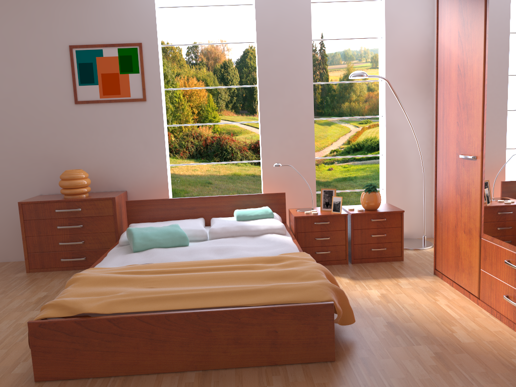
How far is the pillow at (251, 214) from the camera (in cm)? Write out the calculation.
Edges: (234, 216), (273, 212)
True size ≈ 33.5 cm
Apparent size = √((273 − 234)² + (216 − 212)²) = 39 px
Focal length ≈ 450 px
Depth = focal length × true size / apparent size = 450 × 33.5 / 39 = 386.5 cm
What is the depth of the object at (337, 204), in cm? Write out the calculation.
Edges: (337, 196), (336, 213)
True size ≈ 13.5 cm
Apparent size = √((337 − 336)² + (213 − 196)²) = 17 px
Depth = focal length × true size / apparent size = 450 × 13.5 / 17 = 357.4 cm
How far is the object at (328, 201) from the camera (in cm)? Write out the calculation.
Edges: (328, 188), (328, 211)
True size ≈ 19.2 cm
Apparent size = 211 − 188 = 23 px
Depth = focal length × true size / apparent size = 450 × 19.2 / 23 = 375.7 cm
